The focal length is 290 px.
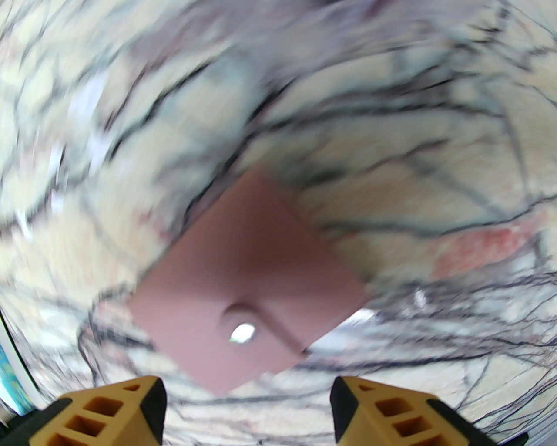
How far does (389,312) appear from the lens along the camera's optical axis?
0.418 ft

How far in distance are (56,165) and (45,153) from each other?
1.8 centimetres

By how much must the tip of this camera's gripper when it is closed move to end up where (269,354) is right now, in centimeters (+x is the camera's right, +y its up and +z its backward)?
(0.6, -1.1, -3.7)

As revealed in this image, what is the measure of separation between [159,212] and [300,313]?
0.087 m

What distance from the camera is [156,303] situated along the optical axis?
0.453 ft

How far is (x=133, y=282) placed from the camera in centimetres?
16.1

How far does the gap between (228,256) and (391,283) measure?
0.254 feet

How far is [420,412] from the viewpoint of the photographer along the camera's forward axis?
54 millimetres

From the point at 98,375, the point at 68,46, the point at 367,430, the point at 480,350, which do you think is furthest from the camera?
the point at 98,375

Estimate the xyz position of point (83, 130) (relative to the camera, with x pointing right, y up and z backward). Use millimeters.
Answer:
(-104, 59, -151)

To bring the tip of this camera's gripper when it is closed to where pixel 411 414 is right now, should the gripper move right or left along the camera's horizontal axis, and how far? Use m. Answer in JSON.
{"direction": "right", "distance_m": 0.040}

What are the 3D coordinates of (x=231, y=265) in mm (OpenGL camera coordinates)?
(-8, -17, -123)

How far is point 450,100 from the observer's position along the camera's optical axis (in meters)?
0.101

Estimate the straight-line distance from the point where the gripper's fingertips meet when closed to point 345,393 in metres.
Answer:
0.031

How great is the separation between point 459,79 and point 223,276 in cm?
14.7

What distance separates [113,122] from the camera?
145mm

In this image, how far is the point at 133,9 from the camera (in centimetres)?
12.8

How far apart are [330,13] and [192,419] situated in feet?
0.876

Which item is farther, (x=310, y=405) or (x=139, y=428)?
(x=310, y=405)

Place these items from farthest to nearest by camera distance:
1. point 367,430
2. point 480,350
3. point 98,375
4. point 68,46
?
point 98,375
point 68,46
point 480,350
point 367,430

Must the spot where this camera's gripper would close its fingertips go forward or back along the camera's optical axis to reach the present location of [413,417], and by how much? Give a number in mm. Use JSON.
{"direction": "back", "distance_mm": 36}

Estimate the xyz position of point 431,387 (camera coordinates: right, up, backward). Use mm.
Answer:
(109, -98, -128)

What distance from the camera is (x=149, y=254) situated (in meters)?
0.154

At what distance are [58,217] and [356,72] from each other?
0.200 meters

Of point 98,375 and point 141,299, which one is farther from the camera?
point 98,375

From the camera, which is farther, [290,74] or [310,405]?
[310,405]

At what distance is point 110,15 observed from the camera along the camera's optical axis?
0.132 meters
